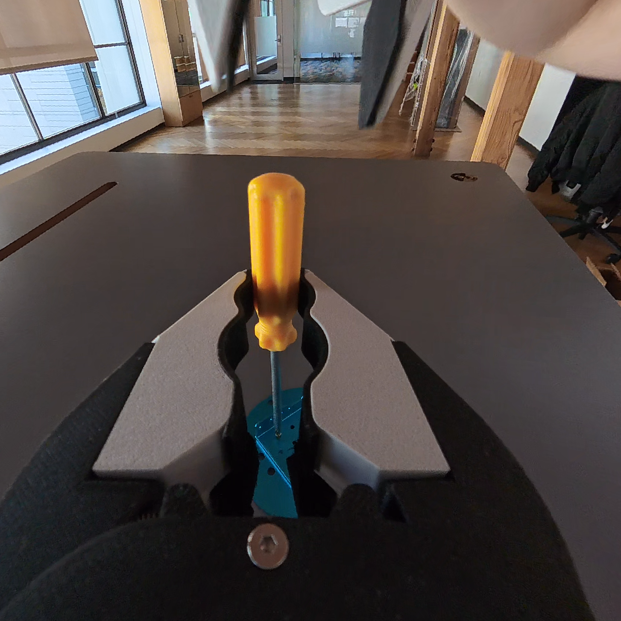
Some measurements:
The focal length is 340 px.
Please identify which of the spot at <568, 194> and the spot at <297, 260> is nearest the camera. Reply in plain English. The spot at <297, 260>, by the look of it.
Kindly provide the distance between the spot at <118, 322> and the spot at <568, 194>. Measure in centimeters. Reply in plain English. Best guess: 312.4 centimeters.
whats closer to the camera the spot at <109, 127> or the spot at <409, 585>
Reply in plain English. The spot at <409, 585>, I think.
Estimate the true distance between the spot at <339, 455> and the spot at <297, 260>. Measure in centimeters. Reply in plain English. 6.6 centimeters
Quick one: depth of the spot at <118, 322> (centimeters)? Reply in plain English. Depth: 27.3 centimeters.
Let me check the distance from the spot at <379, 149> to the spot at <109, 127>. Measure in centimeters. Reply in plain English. Around 351.6 centimeters, point to point.
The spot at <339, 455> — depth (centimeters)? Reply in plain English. It's 6.9 centimeters away.
